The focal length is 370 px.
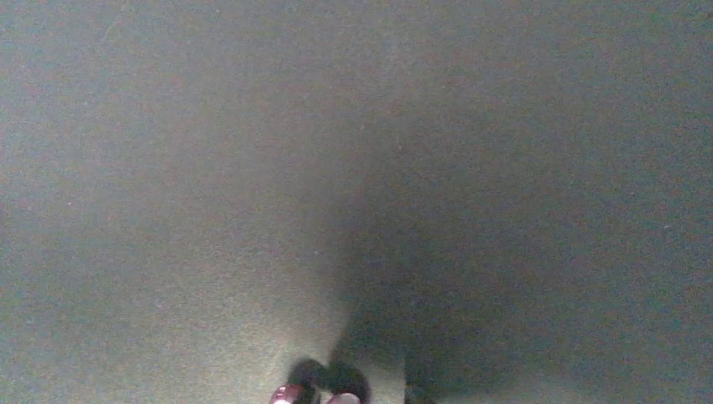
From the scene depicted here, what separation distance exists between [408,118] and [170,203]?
88mm

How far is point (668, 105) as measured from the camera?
9.4 cm

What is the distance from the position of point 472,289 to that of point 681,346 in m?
0.053

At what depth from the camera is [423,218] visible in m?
0.109

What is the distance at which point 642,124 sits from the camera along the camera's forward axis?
0.096m

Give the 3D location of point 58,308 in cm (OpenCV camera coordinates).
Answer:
(-11.6, 4.1, 14.2)

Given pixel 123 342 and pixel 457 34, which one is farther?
pixel 123 342

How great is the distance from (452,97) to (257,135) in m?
0.064

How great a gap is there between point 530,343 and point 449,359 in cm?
2.3

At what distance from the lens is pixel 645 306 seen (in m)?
0.095

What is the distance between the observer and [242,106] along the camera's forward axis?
0.123m

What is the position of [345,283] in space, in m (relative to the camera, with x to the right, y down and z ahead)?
(-0.002, 0.025, 0.115)

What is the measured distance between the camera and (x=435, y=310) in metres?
0.108

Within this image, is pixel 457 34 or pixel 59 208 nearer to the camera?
pixel 457 34

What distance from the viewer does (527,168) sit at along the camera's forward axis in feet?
0.336

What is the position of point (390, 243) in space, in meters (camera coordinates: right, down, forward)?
(0.012, 0.012, 0.111)

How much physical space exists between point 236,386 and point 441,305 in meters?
0.075

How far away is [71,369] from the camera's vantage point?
14.0cm

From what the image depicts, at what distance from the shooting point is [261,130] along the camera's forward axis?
12.2 centimetres

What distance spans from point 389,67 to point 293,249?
2.56 inches

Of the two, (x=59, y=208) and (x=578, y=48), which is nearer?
(x=578, y=48)
